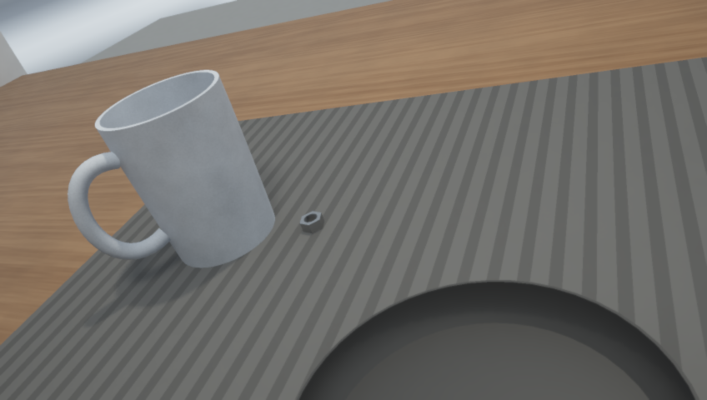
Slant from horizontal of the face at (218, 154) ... 88 deg
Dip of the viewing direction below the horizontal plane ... 30 deg
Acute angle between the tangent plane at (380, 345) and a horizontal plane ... 56 deg
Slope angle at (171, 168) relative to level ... 88 deg
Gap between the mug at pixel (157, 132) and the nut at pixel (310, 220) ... 2.3 centimeters
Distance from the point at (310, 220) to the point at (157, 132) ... 10.6 centimeters
